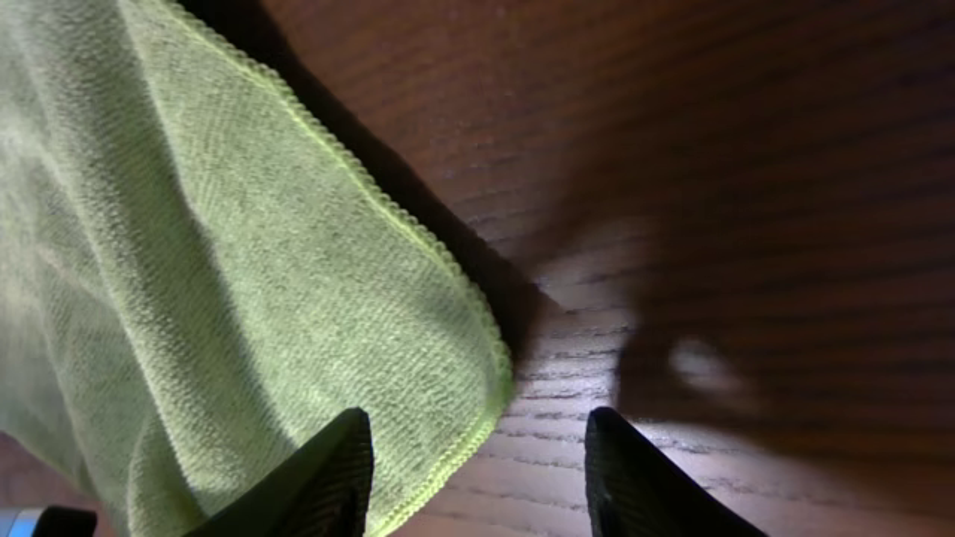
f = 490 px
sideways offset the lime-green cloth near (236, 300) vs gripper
Left by 71 millimeters.

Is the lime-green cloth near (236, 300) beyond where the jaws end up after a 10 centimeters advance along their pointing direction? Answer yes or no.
No.

